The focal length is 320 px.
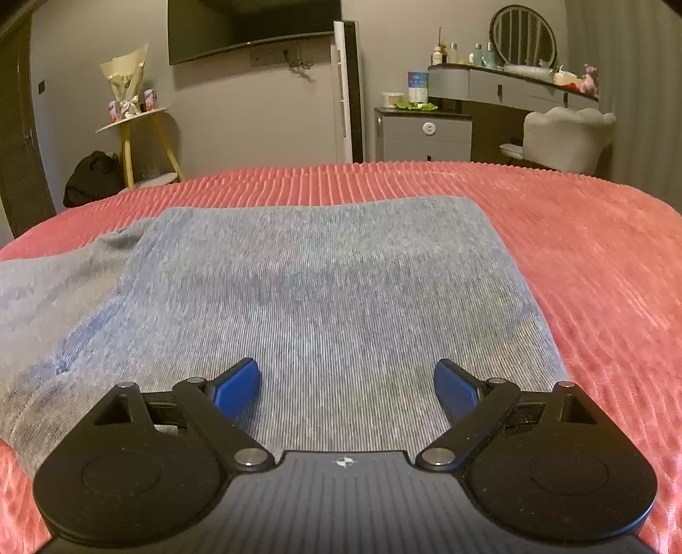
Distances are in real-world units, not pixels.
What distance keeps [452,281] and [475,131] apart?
4.928 ft

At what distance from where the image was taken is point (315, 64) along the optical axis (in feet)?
4.917

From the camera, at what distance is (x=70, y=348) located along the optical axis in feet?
0.528

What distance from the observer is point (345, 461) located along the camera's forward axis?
0.058 m

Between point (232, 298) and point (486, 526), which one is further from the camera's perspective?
point (232, 298)

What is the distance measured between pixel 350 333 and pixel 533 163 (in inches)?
61.26

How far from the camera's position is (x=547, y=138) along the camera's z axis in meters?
1.073

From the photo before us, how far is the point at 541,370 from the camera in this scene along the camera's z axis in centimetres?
13.4

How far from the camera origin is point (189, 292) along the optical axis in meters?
0.203

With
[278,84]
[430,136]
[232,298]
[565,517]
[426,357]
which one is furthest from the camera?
[278,84]

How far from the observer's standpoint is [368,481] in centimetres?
5.3

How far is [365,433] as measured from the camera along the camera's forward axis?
126 millimetres

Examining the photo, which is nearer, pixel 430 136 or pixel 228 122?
pixel 430 136

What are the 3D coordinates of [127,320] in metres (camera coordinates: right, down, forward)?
(-0.135, 0.018, 0.167)

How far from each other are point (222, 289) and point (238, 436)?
15.4 centimetres

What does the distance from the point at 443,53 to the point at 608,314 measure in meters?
1.778

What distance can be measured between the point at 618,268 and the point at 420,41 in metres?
1.741

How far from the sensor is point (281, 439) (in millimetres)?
125

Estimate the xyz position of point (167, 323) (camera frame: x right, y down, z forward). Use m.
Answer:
(-0.106, 0.019, 0.173)

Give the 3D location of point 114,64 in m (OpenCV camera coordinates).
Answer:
(-1.316, -1.306, 1.126)

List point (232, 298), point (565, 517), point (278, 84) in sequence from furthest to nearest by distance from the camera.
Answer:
1. point (278, 84)
2. point (232, 298)
3. point (565, 517)

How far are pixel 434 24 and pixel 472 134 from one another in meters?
0.724

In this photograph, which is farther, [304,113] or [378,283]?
[304,113]
